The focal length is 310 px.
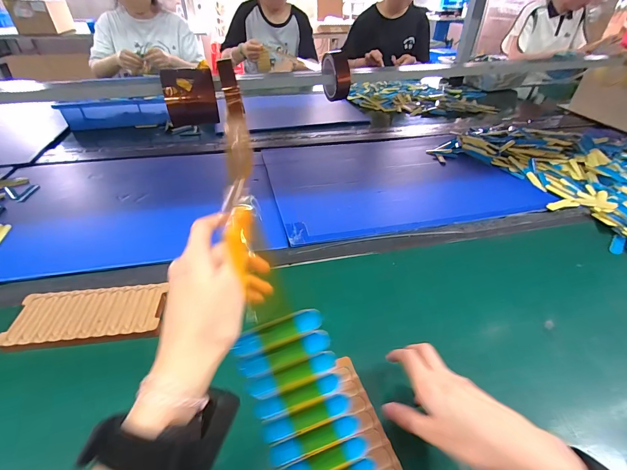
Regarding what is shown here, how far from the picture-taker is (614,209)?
57.0 cm

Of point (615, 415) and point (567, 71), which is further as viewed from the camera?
point (567, 71)

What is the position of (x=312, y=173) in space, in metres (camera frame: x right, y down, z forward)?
(-0.002, -0.143, 0.711)

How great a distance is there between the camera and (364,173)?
2.407ft

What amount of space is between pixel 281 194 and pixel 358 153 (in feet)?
0.973

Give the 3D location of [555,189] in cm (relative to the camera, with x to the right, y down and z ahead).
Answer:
(52.3, -9.8, 66.0)

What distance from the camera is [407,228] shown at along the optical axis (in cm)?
54.6

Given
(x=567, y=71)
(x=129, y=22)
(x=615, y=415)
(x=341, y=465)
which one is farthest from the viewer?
(x=129, y=22)

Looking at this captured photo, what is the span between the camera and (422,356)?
28.9 centimetres

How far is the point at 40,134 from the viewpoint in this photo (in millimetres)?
1437

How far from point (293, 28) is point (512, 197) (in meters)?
1.529

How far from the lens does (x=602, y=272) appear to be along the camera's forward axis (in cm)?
47.6

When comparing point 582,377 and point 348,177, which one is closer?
point 582,377

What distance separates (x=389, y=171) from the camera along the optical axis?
74.2 cm

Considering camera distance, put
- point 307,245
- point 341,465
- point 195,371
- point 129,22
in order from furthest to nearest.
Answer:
point 129,22
point 307,245
point 341,465
point 195,371

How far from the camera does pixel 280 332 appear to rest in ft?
0.686

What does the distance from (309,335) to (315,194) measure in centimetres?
45.0

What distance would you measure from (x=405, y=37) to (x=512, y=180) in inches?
55.64

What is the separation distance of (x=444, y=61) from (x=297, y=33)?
786mm

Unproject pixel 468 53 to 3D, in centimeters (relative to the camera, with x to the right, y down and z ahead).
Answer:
(64.2, -75.3, 126.7)

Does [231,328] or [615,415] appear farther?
[615,415]

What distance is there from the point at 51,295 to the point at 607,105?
145.4 cm

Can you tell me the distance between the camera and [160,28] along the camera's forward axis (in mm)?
1443
